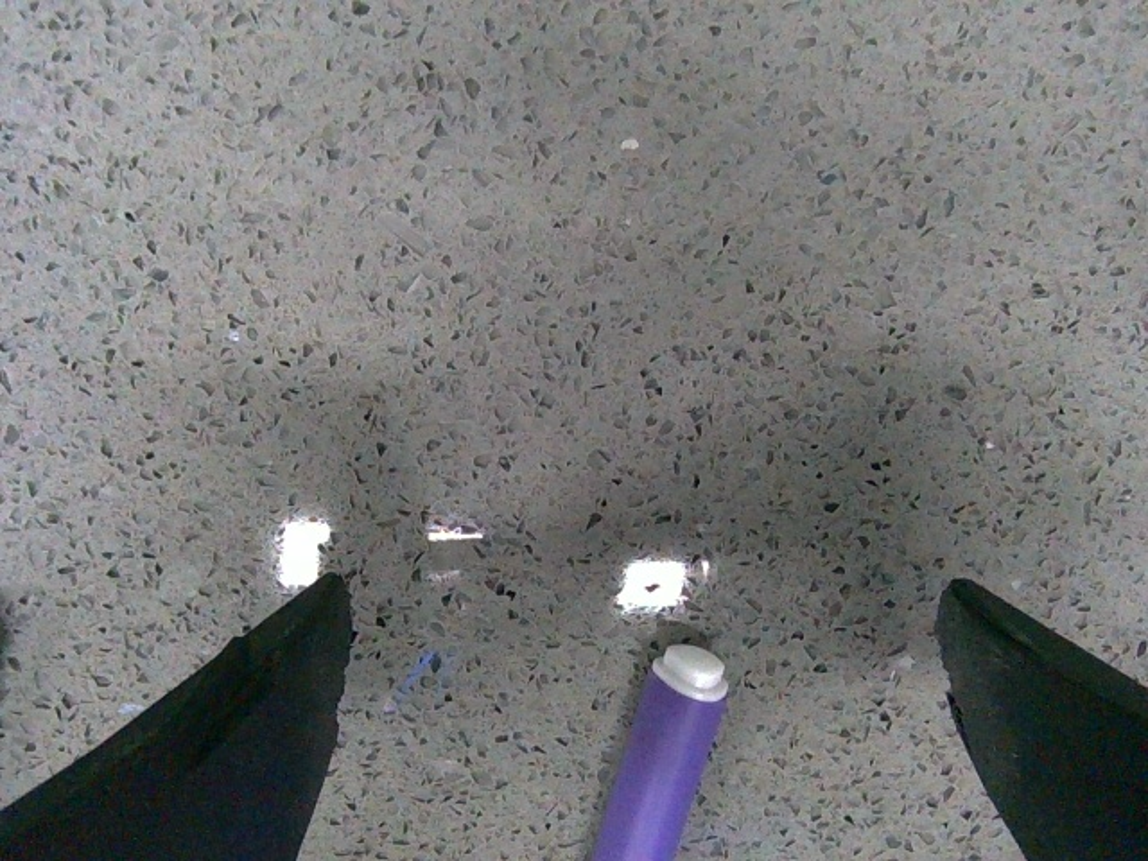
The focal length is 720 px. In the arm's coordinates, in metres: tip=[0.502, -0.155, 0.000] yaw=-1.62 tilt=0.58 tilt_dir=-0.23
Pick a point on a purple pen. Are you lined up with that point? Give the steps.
Purple pen: pixel (684, 695)
Where the gripper would land: (596, 561)
Gap right in the picture ≈ 0.015 m
Gap up in the picture ≈ -0.023 m
Picture right, in the arm's axes = (cos(yaw), sin(yaw)) = (cos(-1.62), sin(-1.62)) = (-0.049, -0.999)
Picture up, in the arm's axes = (-sin(yaw), cos(yaw)) = (0.999, -0.049)
Move = gap right × picture right + gap up × picture up = 0.015 × (-0.049, -0.999) + (-0.023) × (0.999, -0.049) = (-0.024, -0.014) m
Target = tip + move = (0.502, -0.155) + (-0.024, -0.014) = (0.478, -0.169) m
Distance to move = √((-0.024)² + (-0.014)²) = 0.028 m
Lined up (within 0.02 m)? 0.028 ≥ 0.02, so no
